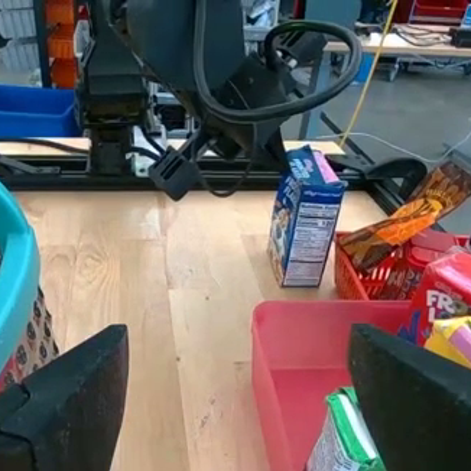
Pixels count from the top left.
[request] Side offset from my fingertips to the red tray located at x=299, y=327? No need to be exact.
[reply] From here, 7cm to the right.
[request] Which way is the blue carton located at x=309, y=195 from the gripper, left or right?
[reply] Right, judging by the image.
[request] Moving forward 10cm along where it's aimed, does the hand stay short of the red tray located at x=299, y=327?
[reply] Yes.
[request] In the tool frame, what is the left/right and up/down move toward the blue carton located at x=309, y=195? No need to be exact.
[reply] You'd move 9cm to the right and 3cm down.
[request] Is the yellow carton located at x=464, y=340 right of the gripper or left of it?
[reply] Right, as far as I can tell.
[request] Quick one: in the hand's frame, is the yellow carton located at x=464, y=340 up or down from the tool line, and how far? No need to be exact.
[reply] It's 7cm down in the gripper's frame.
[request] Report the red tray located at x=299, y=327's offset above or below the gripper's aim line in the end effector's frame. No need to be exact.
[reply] Go 12cm down.
